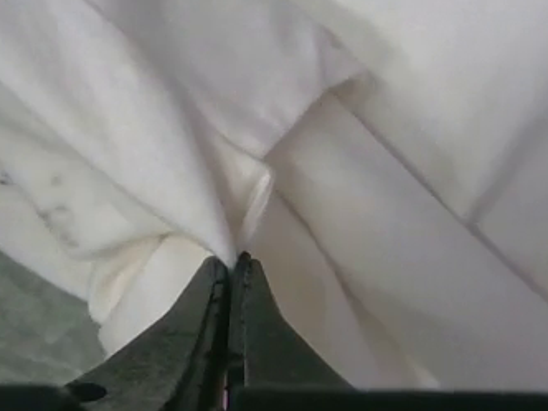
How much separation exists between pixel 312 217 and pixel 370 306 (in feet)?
0.10

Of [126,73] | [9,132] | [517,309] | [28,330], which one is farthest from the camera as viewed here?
[28,330]

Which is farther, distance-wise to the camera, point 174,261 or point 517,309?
point 517,309

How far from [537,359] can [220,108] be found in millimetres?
121

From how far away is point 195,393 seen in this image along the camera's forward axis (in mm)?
75

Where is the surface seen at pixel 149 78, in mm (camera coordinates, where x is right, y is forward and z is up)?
(-30, 154, 30)

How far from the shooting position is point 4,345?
0.26m

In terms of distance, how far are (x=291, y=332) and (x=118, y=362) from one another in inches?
1.04

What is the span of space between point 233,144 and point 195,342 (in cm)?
7.5

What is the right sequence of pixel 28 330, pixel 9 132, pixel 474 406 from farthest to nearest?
pixel 28 330 → pixel 9 132 → pixel 474 406

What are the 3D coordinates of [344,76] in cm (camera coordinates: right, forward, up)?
(2.0, 18.5, 3.7)

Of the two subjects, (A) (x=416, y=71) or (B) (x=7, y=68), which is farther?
(A) (x=416, y=71)

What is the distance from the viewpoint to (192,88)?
0.16m

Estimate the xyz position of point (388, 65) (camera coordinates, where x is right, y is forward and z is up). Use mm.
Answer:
(35, 200, 43)

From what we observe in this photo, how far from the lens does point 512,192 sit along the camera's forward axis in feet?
0.67

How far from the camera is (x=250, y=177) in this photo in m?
0.16

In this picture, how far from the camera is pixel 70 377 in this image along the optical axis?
0.834 ft

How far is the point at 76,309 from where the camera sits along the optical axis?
24.5 centimetres

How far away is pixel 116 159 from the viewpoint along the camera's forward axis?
15.4cm

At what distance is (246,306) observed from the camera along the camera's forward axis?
0.11m

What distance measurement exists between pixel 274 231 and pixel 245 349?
0.272 ft

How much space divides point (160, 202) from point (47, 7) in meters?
0.06

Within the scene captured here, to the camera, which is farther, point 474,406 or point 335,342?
point 335,342
